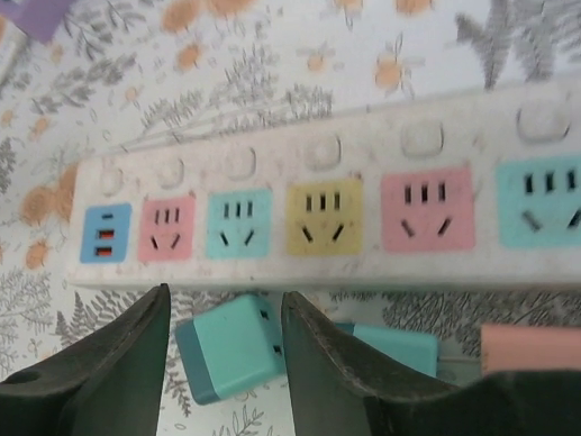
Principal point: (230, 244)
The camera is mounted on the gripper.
Give the white power strip's coordinates in the camera frame, in millimetres, with axes x right, y down, z forward. -> (40, -40, 201)
